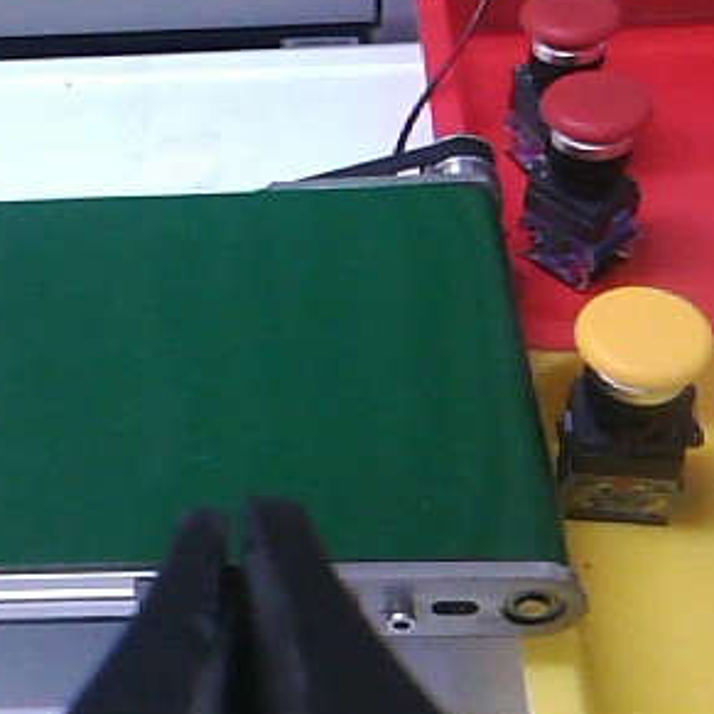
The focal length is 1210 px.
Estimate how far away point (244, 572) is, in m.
0.099
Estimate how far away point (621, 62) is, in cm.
56.3
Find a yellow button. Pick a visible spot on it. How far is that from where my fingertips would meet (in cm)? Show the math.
Where the fingertips would meet: pixel (264, 602), depth ≈ 11.7 cm
Yellow button: pixel (641, 337), depth ≈ 34.0 cm
Ahead = object depth − fingertip depth = 34.0 − 11.7 = 22.3 cm
Right of the fingertips ≈ 11.2 cm
Down from the fingertips ≈ -1.3 cm
Total distance = √(ahead² + right² + down²) = √(22.3² + 11.2² + (-1.3)²) = 25.0 cm
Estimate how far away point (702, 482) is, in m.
0.393
